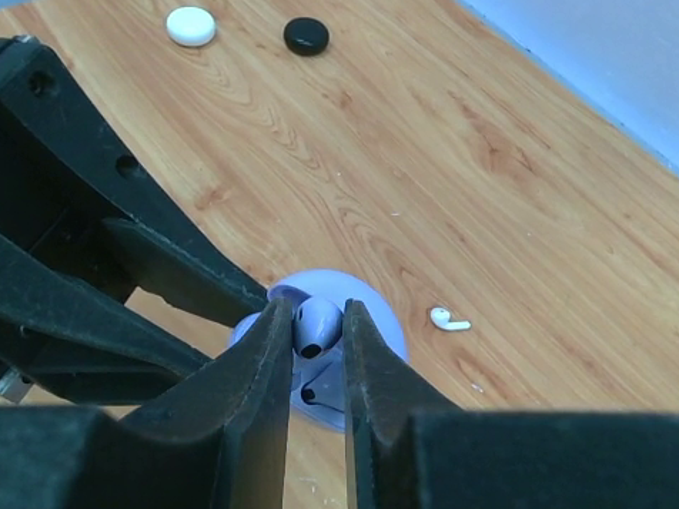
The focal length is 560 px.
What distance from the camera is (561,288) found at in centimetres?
48.0

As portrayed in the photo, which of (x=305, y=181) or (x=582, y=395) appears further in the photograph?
(x=305, y=181)

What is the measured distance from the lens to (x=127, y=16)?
0.582 m

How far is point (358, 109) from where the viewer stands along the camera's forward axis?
0.560 meters

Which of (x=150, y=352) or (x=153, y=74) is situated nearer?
(x=150, y=352)

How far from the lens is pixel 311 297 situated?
150mm

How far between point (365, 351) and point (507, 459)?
0.241 feet

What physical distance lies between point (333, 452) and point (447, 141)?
0.324 meters

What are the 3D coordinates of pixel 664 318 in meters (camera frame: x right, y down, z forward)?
(0.283, 0.056, 0.480)

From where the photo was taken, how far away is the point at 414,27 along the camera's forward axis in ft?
2.131

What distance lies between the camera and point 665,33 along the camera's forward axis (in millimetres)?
552

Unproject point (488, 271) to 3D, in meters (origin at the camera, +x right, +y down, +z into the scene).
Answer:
(0.128, 0.015, 0.477)

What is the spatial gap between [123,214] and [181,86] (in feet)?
1.358

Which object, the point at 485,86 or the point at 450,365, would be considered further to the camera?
the point at 485,86

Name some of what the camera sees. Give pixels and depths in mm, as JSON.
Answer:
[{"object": "small lavender earbud", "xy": [315, 327], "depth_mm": 139}]

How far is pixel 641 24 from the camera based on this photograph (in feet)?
1.859

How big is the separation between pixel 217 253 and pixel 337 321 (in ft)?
0.175

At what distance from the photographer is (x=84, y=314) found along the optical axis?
0.153 m
